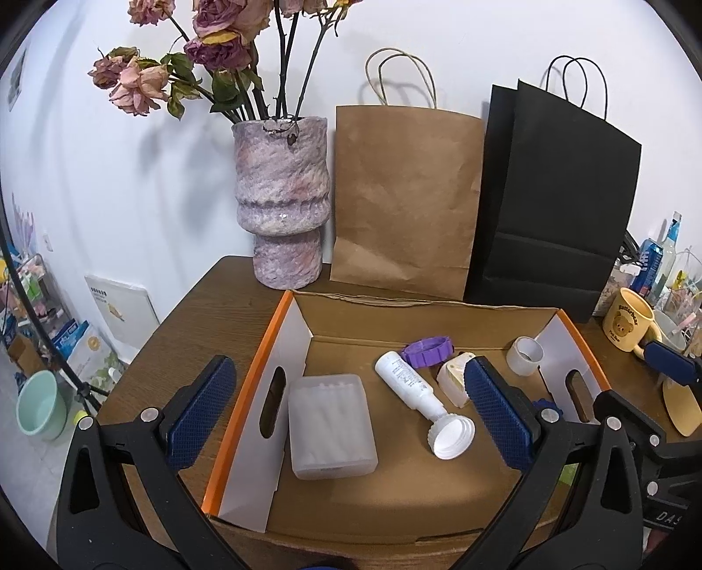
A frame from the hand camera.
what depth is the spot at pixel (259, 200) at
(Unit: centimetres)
29.9 centimetres
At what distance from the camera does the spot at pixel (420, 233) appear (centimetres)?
35.4 centimetres
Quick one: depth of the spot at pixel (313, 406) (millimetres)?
195 millimetres
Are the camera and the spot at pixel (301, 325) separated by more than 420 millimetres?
no
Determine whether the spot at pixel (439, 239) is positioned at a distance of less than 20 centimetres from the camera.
no
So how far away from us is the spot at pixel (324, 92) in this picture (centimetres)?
32.9 centimetres
